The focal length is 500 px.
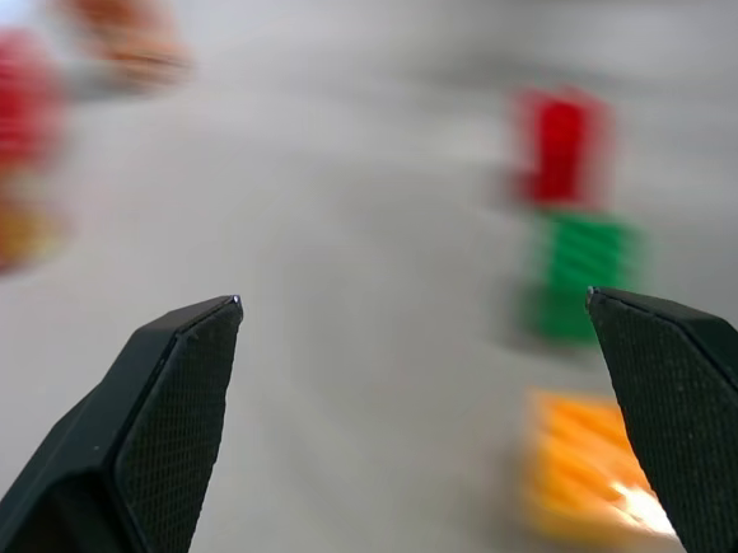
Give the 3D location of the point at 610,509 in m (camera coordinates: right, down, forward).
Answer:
(0.055, 0.054, 0.113)

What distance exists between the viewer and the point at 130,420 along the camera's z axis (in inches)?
2.40

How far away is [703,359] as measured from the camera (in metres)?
0.068

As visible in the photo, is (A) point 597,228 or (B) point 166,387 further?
(A) point 597,228

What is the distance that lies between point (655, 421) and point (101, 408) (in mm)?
82

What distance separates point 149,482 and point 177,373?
15 millimetres

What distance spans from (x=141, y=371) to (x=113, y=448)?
12 mm

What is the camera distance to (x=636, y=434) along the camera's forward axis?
85mm

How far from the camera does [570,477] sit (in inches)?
4.66

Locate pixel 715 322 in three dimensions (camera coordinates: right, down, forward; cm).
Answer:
(5.1, 0.7, 7.3)

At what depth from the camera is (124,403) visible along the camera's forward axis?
0.062 m

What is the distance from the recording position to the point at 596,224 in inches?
7.02

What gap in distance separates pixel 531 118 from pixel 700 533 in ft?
0.595

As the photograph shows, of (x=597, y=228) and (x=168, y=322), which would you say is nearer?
(x=168, y=322)

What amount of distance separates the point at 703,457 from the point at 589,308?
0.133 ft

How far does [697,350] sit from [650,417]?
17mm

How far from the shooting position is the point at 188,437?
7.3 centimetres

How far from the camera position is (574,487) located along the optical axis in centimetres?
11.7

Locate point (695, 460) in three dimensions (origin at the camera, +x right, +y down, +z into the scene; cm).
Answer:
(4.6, 2.6, 6.9)

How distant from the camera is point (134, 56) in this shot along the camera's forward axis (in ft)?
1.107

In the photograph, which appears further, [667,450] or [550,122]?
[550,122]
